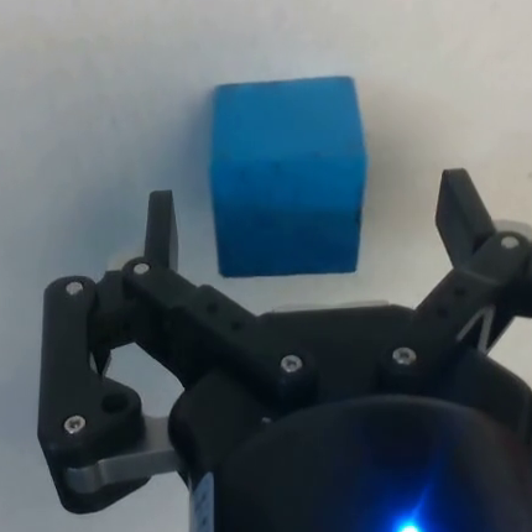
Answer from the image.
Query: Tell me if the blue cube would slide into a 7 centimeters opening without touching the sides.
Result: yes
